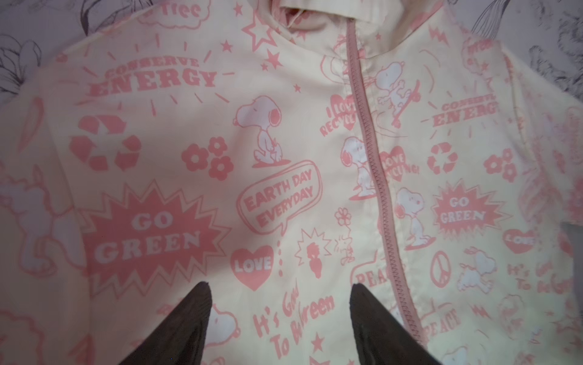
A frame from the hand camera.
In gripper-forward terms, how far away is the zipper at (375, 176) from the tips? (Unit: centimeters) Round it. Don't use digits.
Nine centimetres
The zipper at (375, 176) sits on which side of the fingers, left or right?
Right
